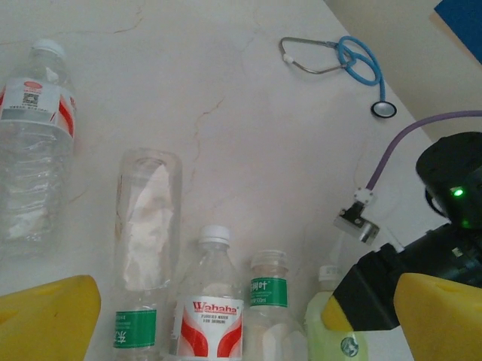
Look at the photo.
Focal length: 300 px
If the gripper has to avoid the white-capped bottle near 208,319, which way should it move vertically in the image, up or down? Answer in JSON.
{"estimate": "up"}

In reach or out of reach: with a 98mm straight-line reach from the fingertips, is the pale green bottle near 328,345 within reach? Answer in JSON.
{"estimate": false}

Advancing 70mm: do the gripper fingertips pass the white-capped bottle near 208,319? Answer in JSON.
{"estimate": false}

Must the white-capped bottle near 208,319 travel right to line up horizontally with the gripper, which stays where it is? Answer in JSON.
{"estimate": true}

